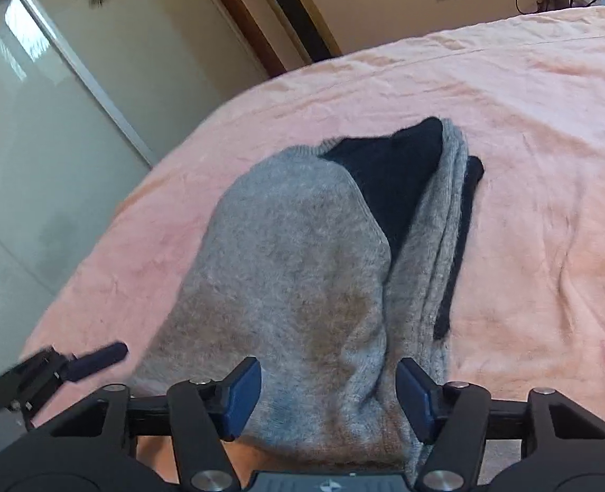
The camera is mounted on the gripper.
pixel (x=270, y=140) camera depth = 524 mm.
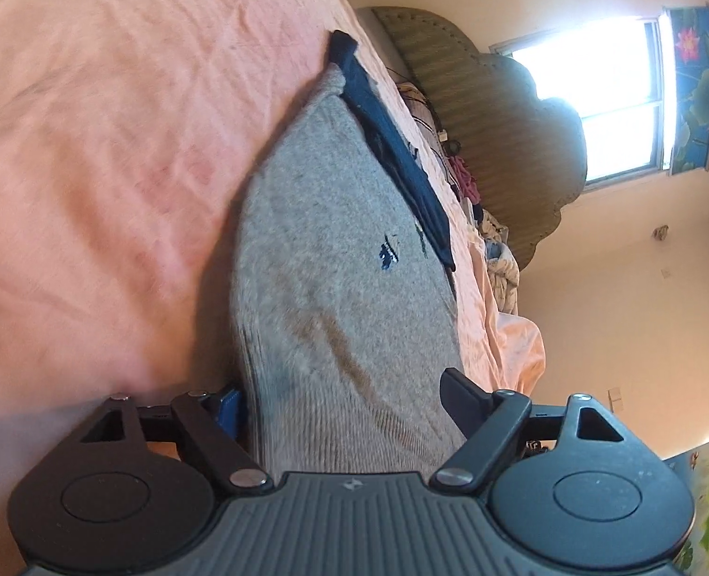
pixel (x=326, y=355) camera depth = 206 mm.
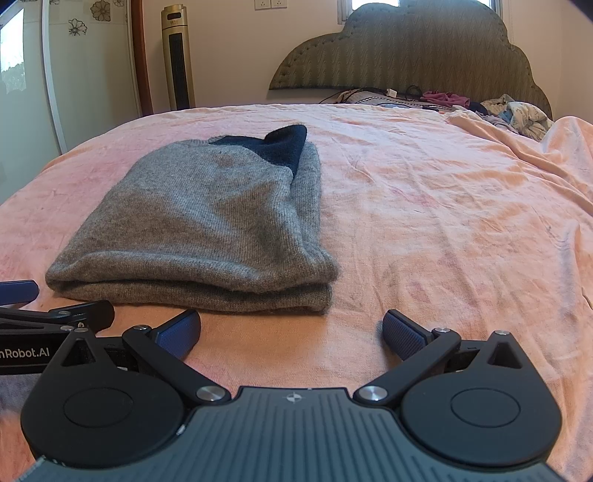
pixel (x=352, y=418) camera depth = 49 mm.
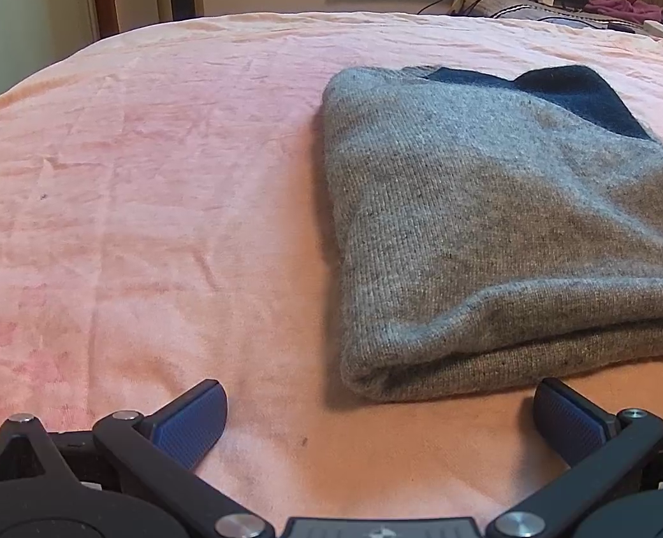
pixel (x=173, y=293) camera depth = 185 mm.
